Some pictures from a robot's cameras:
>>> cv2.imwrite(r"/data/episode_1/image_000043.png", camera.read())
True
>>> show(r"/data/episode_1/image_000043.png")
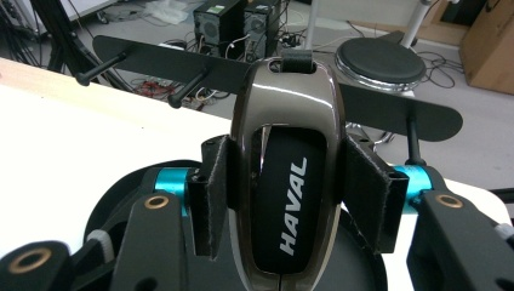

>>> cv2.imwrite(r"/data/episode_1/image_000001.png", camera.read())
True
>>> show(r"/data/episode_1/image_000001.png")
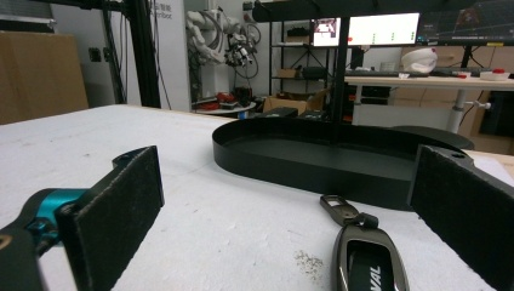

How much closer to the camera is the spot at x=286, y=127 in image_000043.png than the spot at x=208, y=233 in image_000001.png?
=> 11.8 centimeters
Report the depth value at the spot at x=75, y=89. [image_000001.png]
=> around 174.5 centimeters
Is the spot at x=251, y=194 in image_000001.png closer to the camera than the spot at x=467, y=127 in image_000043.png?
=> yes
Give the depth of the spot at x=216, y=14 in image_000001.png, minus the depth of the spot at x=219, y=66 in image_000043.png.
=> 255.2 centimeters
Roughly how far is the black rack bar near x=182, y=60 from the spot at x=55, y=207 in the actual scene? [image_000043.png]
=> around 25.8 centimeters
